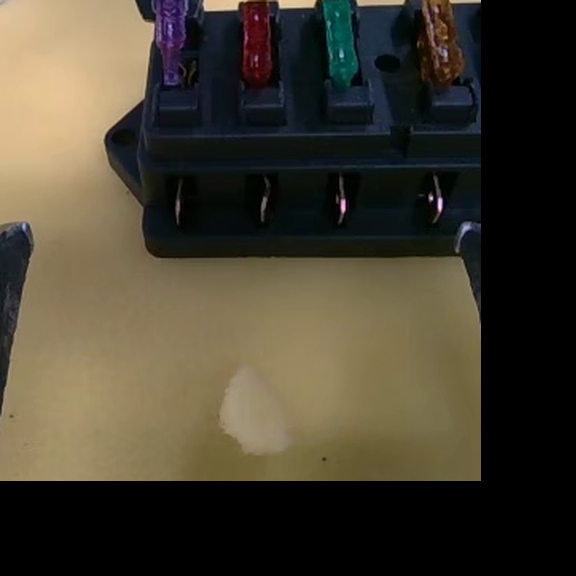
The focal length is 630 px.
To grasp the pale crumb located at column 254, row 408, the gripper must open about 1.1 centimetres.
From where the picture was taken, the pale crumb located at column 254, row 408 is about 10.8 centimetres away.
